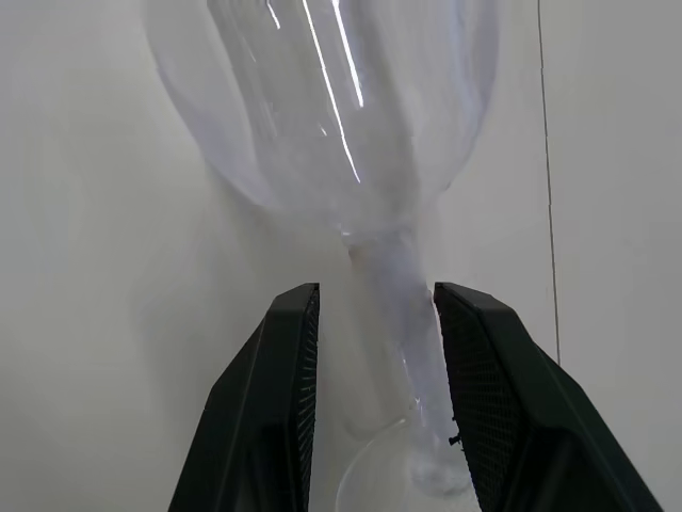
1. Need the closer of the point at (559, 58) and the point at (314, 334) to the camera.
The point at (314, 334)
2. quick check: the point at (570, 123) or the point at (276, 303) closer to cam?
The point at (276, 303)
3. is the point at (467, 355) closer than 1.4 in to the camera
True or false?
False
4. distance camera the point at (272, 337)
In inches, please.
2.8 in
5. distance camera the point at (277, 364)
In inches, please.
2.6 in
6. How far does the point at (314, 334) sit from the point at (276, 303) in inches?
0.6 in
